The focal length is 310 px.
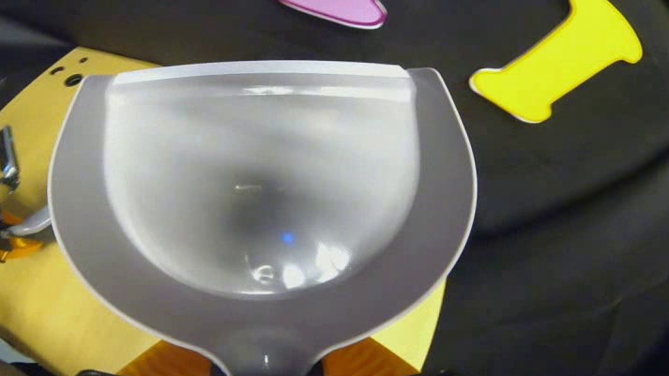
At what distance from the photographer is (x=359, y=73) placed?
0.161m

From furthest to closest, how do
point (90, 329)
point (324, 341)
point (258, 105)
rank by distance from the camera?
1. point (90, 329)
2. point (258, 105)
3. point (324, 341)

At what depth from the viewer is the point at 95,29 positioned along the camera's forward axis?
37.6cm

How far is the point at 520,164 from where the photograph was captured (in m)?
0.459

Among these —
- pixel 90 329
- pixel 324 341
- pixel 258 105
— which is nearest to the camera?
pixel 324 341

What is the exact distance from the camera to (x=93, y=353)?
245mm

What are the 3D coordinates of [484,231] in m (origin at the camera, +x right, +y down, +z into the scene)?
(0.350, 0.110, 0.623)

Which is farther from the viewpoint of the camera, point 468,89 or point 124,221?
point 468,89

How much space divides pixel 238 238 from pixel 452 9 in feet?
1.094

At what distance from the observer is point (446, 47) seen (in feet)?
1.027

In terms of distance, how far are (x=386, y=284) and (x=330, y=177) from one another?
6.9 centimetres

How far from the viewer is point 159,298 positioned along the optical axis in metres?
0.108

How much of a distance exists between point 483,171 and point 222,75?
1.646 ft

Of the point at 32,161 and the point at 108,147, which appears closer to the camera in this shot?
the point at 108,147

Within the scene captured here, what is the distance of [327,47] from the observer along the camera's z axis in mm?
362

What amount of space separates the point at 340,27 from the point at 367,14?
4.5 cm

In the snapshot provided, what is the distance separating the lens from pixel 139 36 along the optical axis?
394mm

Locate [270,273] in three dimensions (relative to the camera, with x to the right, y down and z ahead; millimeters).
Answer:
(-31, 49, 144)

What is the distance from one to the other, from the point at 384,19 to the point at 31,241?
1.859ft

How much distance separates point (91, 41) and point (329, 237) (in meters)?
0.701

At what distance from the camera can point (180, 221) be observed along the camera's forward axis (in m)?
0.140

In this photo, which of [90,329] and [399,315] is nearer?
[399,315]

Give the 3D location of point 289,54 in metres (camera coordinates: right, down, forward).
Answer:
(-0.056, -0.217, 0.389)
